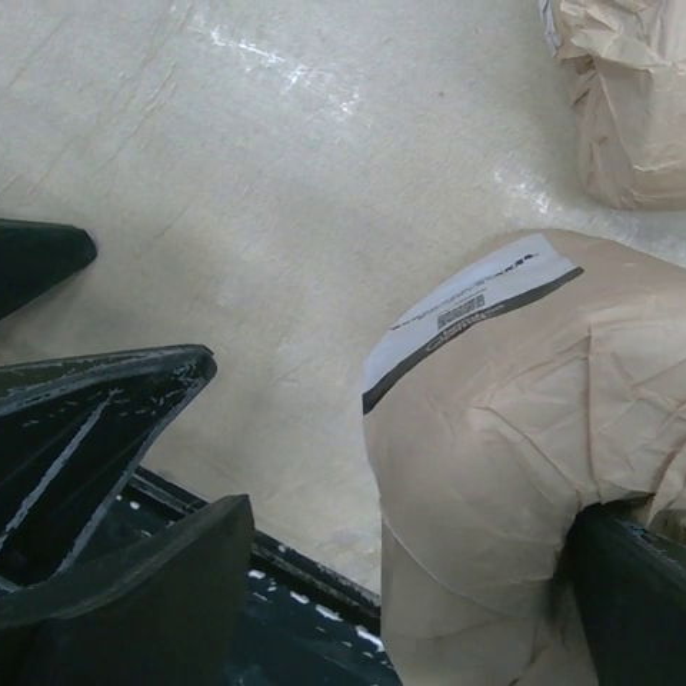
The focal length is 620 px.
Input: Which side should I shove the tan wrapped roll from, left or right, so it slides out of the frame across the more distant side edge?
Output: right
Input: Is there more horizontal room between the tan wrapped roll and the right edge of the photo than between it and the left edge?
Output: no
